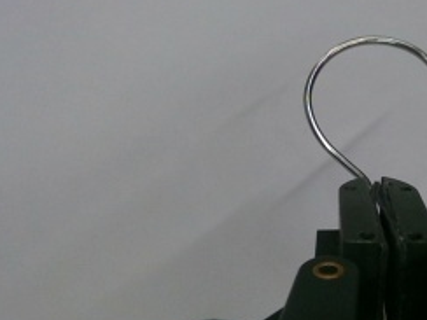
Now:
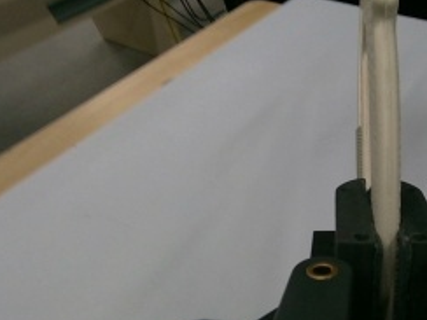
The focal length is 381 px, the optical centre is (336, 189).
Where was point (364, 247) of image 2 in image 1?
on the gripper
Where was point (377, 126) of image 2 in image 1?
moved
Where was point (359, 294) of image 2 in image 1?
on the gripper
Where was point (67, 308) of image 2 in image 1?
out of view
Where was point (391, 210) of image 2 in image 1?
moved
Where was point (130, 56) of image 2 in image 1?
out of view
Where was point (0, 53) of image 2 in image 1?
out of view
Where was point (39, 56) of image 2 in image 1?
out of view
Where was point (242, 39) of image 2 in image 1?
out of view
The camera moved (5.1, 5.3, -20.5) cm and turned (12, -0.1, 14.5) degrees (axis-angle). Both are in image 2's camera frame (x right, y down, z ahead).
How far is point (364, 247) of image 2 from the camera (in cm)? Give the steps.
In image 1: it moves with the camera, so can't triangulate
Depth ≈ 7.9 cm
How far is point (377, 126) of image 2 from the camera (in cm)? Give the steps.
In image 1: it moved, so can't triangulate
Depth ≈ 8.5 cm
